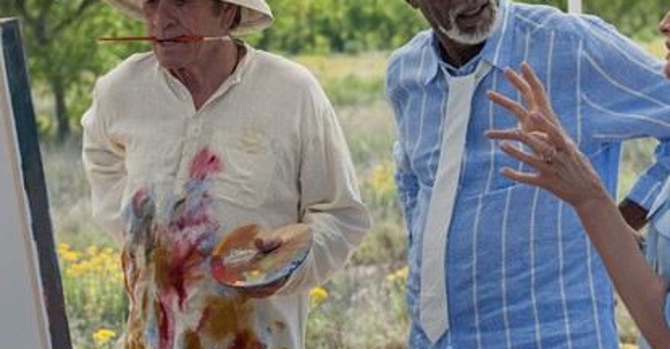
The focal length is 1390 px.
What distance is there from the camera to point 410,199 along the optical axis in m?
2.68

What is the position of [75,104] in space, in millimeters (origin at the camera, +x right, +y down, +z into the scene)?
(-1512, -409, 8133)

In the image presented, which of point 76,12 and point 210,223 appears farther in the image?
point 76,12

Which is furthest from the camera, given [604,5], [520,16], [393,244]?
[604,5]

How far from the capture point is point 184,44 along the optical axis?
2700 millimetres

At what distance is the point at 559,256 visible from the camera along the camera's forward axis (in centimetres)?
243

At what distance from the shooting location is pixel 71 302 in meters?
6.46

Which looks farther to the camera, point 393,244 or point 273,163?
point 393,244

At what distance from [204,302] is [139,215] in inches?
8.6

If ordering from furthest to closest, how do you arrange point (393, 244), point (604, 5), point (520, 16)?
point (604, 5), point (393, 244), point (520, 16)

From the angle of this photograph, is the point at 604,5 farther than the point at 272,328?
Yes

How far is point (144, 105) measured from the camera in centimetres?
279

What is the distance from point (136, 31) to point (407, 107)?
5.55 meters

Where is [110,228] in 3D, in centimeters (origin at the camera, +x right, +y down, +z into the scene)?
(-47, 11, 295)

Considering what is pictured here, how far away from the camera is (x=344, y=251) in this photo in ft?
8.99

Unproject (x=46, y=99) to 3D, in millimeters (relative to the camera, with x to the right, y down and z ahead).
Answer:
(-1707, -444, 8265)

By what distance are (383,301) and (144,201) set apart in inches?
160

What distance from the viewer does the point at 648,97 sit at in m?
2.41

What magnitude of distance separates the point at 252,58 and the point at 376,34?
19.9 ft

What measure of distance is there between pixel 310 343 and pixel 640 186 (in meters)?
3.97

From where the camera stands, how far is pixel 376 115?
324 inches

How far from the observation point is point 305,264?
104 inches

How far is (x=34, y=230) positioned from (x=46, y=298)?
0.12 meters
